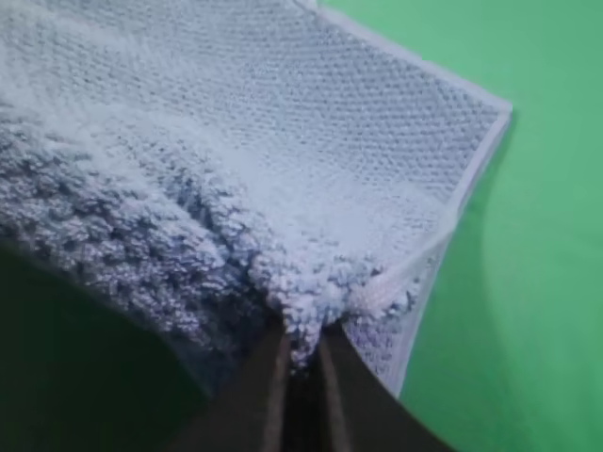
Please report the distance between the lens and pixel column 588, row 189.
=> approx. 336 mm
How far does pixel column 336, row 363 lie from the point of view of this shot?
=> approx. 92 mm
What depth would a depth sensor at the camera report for pixel column 277, row 326?
=> approx. 109 mm
which of pixel column 288, row 362 and pixel column 520, row 144 does the camera see from farther away
=> pixel column 520, row 144
I'd like the distance from the camera to pixel column 502, row 60.
=> approx. 369 mm
Please report the distance between the lens and pixel column 549, row 77.
=> approx. 364 mm
